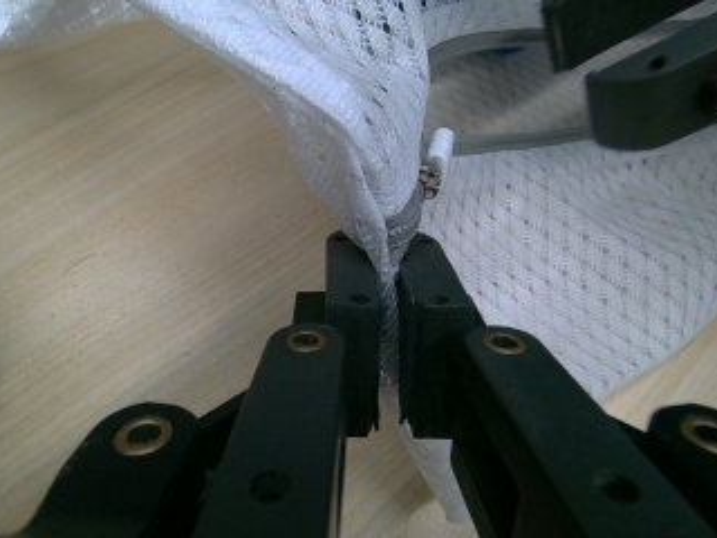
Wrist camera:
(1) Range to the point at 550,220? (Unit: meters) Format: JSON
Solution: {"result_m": 0.160}
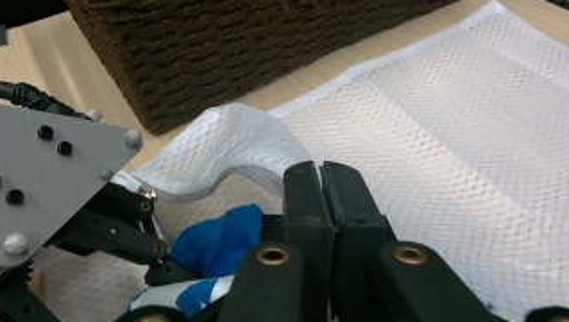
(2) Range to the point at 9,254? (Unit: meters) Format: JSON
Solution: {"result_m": 0.100}
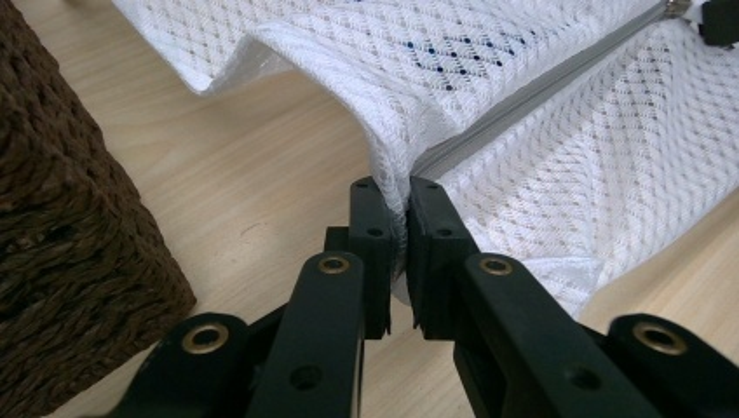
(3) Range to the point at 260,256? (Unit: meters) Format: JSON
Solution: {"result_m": 0.159}
